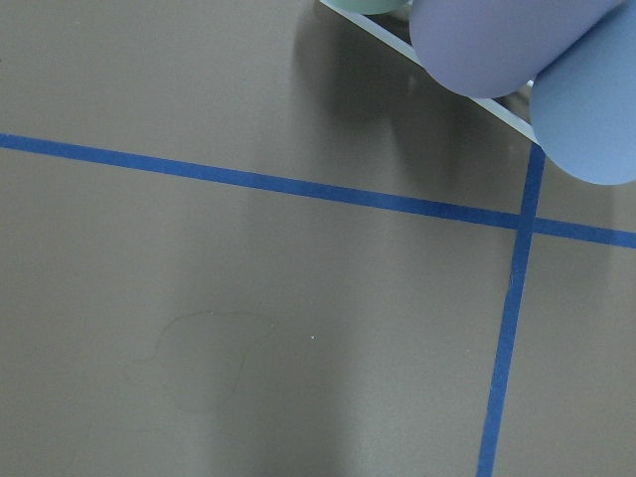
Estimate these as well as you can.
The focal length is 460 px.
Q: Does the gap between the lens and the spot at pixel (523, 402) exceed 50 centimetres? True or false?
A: False.
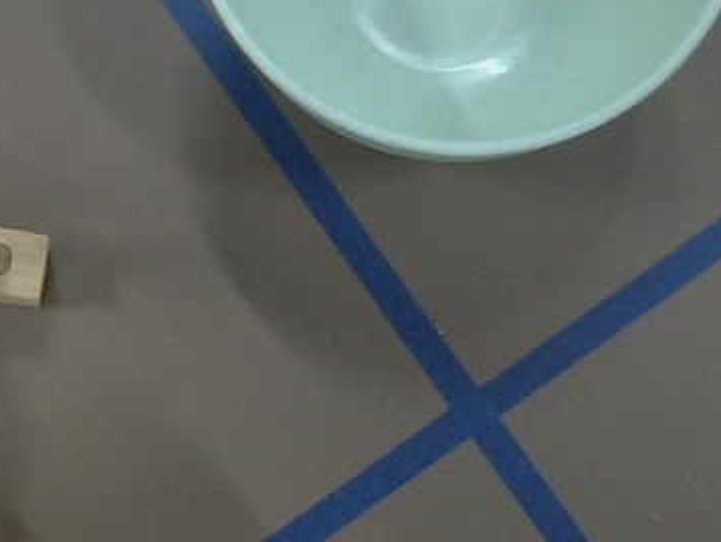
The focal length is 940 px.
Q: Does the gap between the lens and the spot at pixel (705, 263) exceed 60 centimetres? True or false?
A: False.
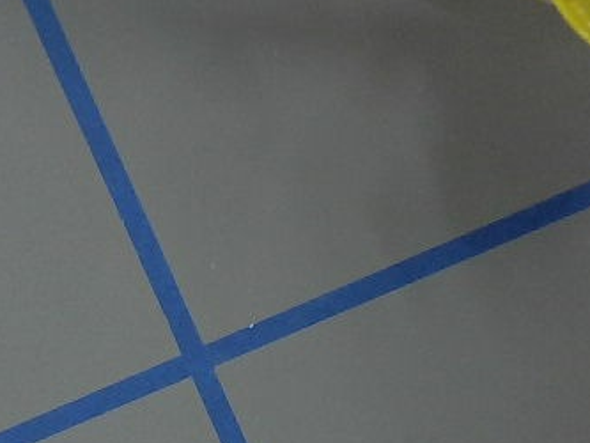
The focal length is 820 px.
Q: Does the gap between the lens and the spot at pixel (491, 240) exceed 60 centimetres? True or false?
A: False.
